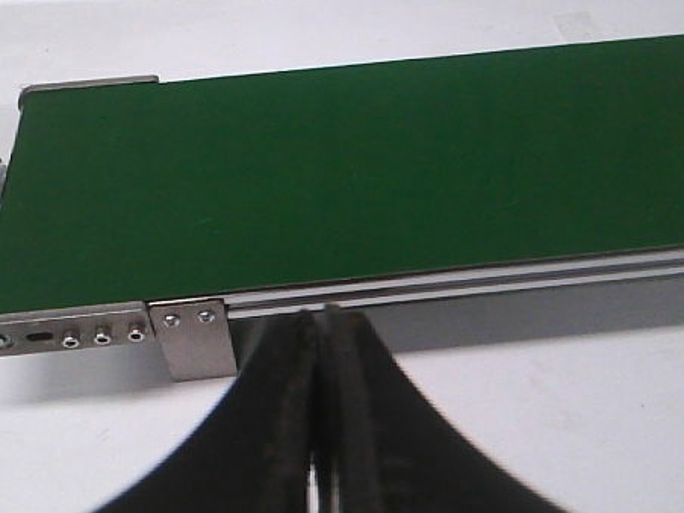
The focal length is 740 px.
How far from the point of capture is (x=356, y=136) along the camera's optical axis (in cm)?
39.3

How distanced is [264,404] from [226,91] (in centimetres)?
35.0

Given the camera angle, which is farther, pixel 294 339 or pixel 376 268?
pixel 376 268

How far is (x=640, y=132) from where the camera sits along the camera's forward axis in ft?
1.29

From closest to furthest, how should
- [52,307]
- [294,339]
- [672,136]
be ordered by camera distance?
1. [294,339]
2. [52,307]
3. [672,136]

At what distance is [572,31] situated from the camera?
0.56 m

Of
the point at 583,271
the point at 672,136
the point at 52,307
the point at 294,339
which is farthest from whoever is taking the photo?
the point at 672,136

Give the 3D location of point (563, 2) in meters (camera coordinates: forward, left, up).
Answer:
(0.578, -0.174, 0.200)

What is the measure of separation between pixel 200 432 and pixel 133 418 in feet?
1.02

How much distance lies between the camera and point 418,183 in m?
0.37

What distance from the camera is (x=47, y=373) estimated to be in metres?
0.39

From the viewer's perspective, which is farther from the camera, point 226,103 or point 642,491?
point 226,103

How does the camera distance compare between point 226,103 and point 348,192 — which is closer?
point 348,192

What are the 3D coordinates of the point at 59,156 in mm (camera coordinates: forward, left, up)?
(384, 149, 52)

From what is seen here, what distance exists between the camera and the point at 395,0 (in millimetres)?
582

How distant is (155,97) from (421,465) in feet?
1.22

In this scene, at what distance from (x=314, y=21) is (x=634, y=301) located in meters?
0.31

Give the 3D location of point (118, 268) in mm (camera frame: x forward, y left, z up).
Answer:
(342, 103, -6)

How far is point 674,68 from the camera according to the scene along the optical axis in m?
0.42

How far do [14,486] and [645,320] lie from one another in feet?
1.08

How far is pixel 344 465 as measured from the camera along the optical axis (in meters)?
0.08

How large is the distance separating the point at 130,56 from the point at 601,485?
416 millimetres

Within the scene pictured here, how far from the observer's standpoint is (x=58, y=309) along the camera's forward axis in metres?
0.33
